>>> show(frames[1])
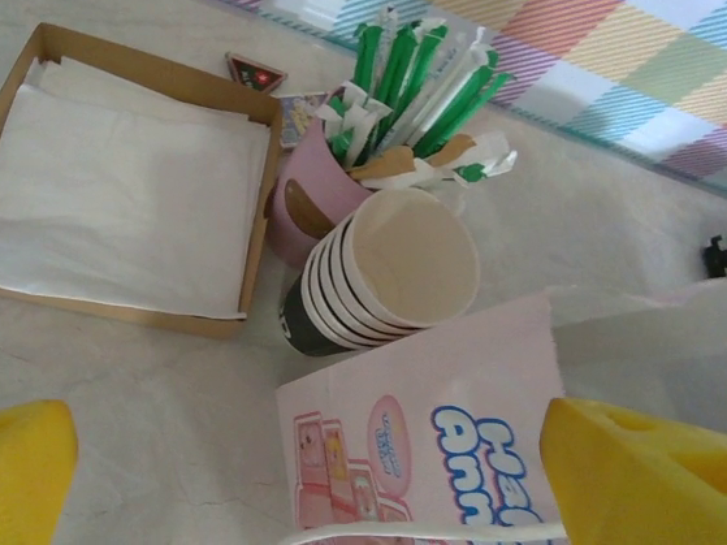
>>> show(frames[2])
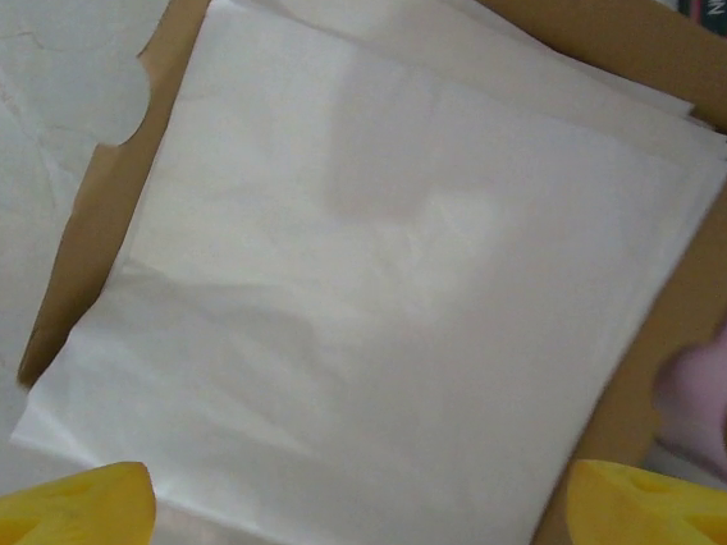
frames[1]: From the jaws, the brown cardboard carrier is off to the left as seen in the photo.
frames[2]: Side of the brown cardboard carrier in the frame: right.
